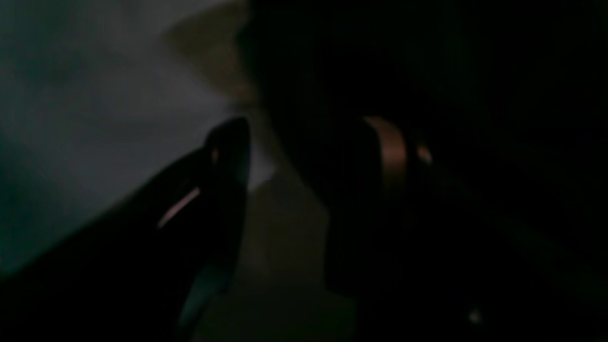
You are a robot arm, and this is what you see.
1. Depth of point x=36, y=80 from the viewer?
roughly 12.6 centimeters
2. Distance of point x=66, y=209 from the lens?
roughly 11.9 centimeters
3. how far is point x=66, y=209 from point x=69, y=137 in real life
roughly 2.8 centimeters
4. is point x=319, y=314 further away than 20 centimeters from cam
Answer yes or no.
no
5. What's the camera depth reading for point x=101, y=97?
roughly 12.6 centimeters
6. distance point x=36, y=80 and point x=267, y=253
roughly 11.5 centimeters
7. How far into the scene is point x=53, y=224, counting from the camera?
roughly 11.8 centimeters
